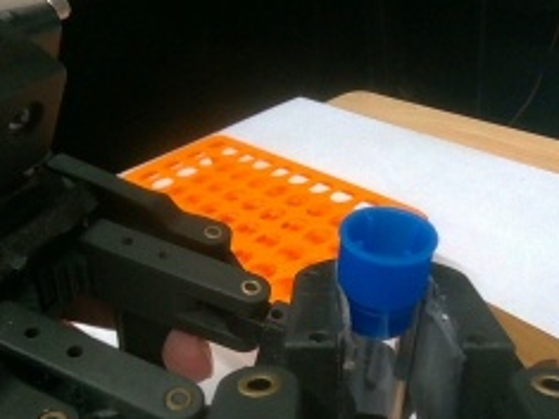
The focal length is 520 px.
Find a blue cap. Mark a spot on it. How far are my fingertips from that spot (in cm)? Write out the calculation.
Where the fingertips would meet: pixel (365, 308), depth ≈ 11.2 cm
Blue cap: pixel (386, 236), depth ≈ 7.7 cm
Ahead = object depth − fingertip depth = 7.7 − 11.2 = -3.5 cm
Right of the fingertips ≈ 0.0 cm
Down from the fingertips ≈ -1.3 cm
Distance = √(ahead² + right² + down²) = √((-3.5)² + 0.0² + (-1.3)²) = 3.7 cm
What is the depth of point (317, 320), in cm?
7.4
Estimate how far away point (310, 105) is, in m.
0.63
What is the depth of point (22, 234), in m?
0.12
